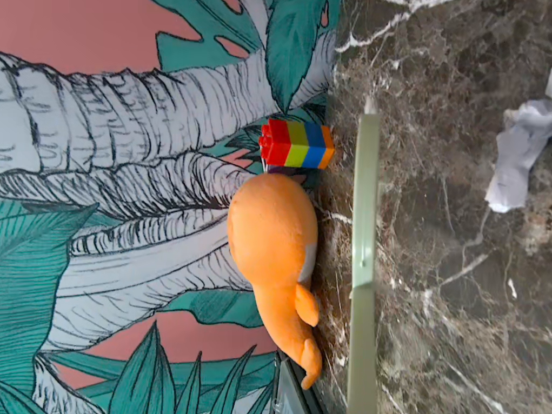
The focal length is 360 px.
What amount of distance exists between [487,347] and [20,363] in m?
0.519

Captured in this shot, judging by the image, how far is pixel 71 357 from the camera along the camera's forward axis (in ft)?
1.662

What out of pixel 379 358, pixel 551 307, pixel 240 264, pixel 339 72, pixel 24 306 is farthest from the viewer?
pixel 24 306

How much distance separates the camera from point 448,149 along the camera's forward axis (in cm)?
22.3

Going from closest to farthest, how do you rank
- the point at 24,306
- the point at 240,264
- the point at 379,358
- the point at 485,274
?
the point at 485,274
the point at 379,358
the point at 240,264
the point at 24,306

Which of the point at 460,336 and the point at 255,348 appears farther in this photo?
the point at 255,348

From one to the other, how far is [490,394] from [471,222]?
9.4cm

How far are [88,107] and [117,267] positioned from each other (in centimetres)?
17.0

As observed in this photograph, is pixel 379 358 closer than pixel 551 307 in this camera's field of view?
No

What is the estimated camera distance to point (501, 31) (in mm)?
184

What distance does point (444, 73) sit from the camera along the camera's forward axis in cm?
22.8

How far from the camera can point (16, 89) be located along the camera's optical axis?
40.4cm

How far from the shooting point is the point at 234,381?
0.591 m

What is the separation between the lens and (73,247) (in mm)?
463

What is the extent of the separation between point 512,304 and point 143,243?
415mm

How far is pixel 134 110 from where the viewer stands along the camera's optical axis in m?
0.432

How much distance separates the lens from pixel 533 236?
0.160 m

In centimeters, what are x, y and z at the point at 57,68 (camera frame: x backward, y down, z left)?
(-40.5, -12.0, 19.6)

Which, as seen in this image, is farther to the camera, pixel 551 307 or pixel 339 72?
pixel 339 72

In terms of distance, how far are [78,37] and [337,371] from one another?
396 millimetres

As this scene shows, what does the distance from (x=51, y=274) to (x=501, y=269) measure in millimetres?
465

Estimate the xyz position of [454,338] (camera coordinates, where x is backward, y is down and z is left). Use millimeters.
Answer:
(-211, 79, -114)

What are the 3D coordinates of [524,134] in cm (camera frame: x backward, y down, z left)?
(-15.3, -3.2, -11.7)
